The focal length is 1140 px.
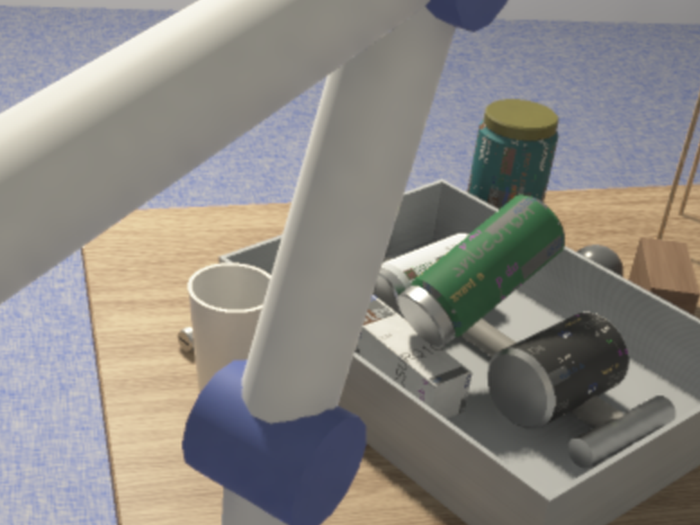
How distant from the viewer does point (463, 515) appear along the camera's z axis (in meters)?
0.904

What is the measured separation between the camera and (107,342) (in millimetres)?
1058

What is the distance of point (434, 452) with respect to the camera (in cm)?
90.9

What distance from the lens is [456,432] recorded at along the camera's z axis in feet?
2.894

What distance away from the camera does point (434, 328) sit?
99.0 centimetres

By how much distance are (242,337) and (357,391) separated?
10.8 centimetres

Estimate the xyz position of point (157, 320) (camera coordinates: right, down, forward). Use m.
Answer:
(-0.188, 0.057, 1.097)

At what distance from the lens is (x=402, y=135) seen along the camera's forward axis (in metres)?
0.629

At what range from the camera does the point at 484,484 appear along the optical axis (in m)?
0.874

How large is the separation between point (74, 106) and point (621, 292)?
77.4 cm

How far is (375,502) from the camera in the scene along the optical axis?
0.912 metres

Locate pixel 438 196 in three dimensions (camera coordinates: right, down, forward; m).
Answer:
(0.094, -0.071, 1.253)

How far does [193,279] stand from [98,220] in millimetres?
544

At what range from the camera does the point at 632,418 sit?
3.270 feet

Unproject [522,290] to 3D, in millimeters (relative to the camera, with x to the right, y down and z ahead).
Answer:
(178, 29, 1202)
